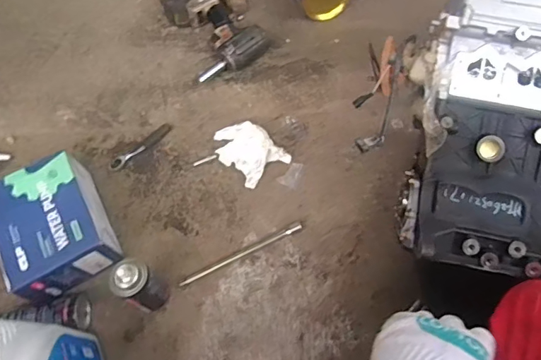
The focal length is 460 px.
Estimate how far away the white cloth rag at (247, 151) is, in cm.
97.1
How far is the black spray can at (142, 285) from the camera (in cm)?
77.0
